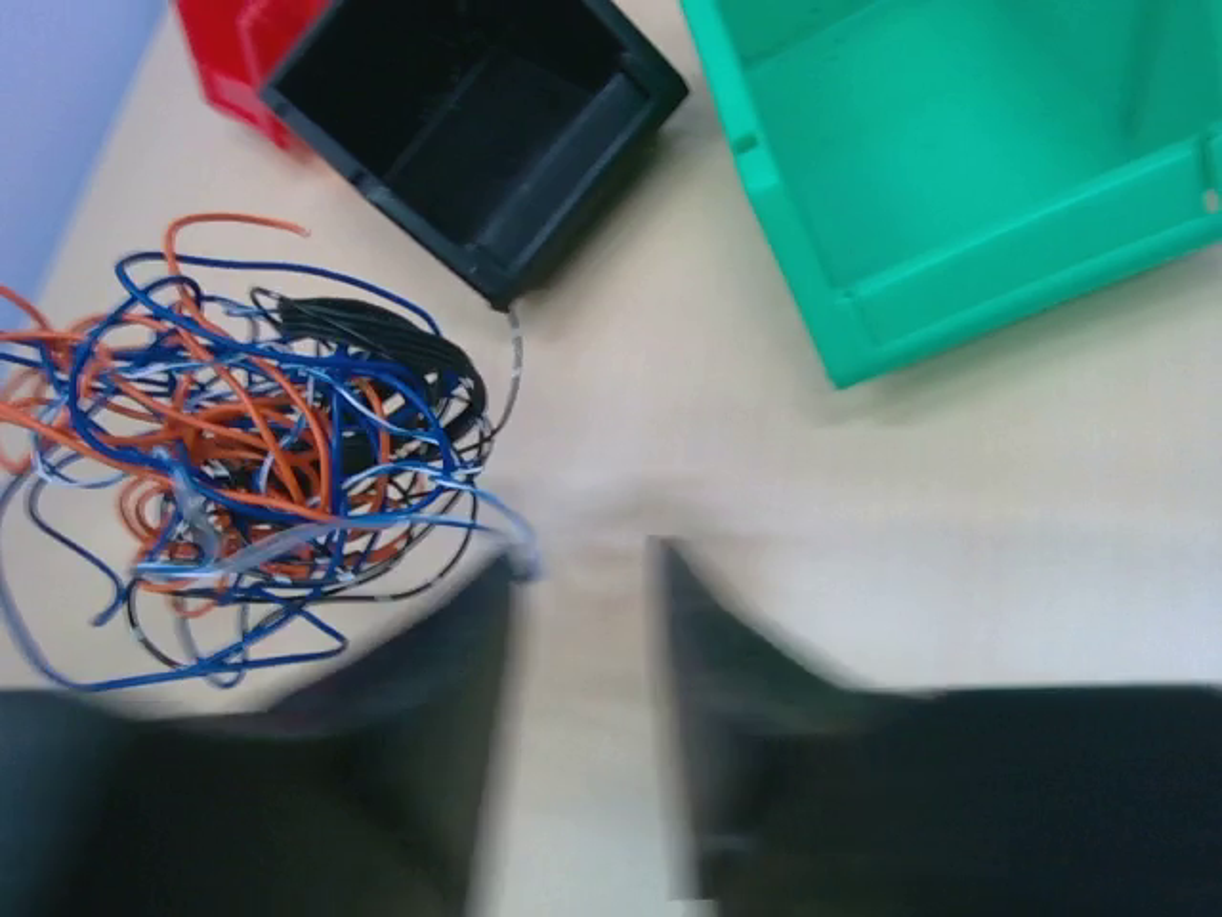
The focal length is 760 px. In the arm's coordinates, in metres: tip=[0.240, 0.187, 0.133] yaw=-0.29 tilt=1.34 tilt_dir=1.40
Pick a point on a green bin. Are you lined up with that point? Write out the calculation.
Green bin: pixel (961, 163)
Where the gripper would land, going straight down: (767, 658)
Error right in the image ≈ 0.090 m
Error up in the image ≈ 0.160 m
Image right, in the arm's axes = (cos(yaw), sin(yaw)) = (cos(-0.29), sin(-0.29)) = (0.958, -0.286)
Image up, in the arm's axes = (-sin(yaw), cos(yaw)) = (0.286, 0.958)
Move = error right × image right + error up × image up = 0.090 × (0.958, -0.286) + 0.160 × (0.286, 0.958) = (0.132, 0.128) m
New position = tip + move = (0.240, 0.187) + (0.132, 0.128) = (0.372, 0.315) m
Distance to move = √(0.132² + 0.128²) = 0.184 m
Lined up (within 0.02 m)? 0.184 ≥ 0.02, so no
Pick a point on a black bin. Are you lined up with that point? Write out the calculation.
Black bin: pixel (485, 119)
Where the gripper would land, going straight down: (767, 658)
Error right in the image ≈ -0.118 m
Error up in the image ≈ 0.288 m
Image right, in the arm's axes = (cos(yaw), sin(yaw)) = (cos(-0.29), sin(-0.29)) = (0.958, -0.286)
Image up, in the arm's axes = (-sin(yaw), cos(yaw)) = (0.286, 0.958)
Move = error right × image right + error up × image up = -0.118 × (0.958, -0.286) + 0.288 × (0.286, 0.958) = (-0.031, 0.310) m
New position = tip + move = (0.240, 0.187) + (-0.031, 0.310) = (0.209, 0.497) m
Distance to move = √((-0.031)² + 0.310²) = 0.312 m
Lined up (within 0.02 m)? 0.312 ≥ 0.02, so no
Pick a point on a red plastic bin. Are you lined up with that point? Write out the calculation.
Red plastic bin: pixel (256, 46)
Where the gripper would land, going straight down: (767, 658)
Error right in the image ≈ -0.224 m
Error up in the image ≈ 0.332 m
Image right, in the arm's axes = (cos(yaw), sin(yaw)) = (cos(-0.29), sin(-0.29)) = (0.958, -0.286)
Image up, in the arm's axes = (-sin(yaw), cos(yaw)) = (0.286, 0.958)
Move = error right × image right + error up × image up = -0.224 × (0.958, -0.286) + 0.332 × (0.286, 0.958) = (-0.120, 0.382) m
New position = tip + move = (0.240, 0.187) + (-0.120, 0.382) = (0.120, 0.569) m
Distance to move = √((-0.120)² + 0.382²) = 0.400 m
Lined up (within 0.02 m)? 0.400 ≥ 0.02, so no
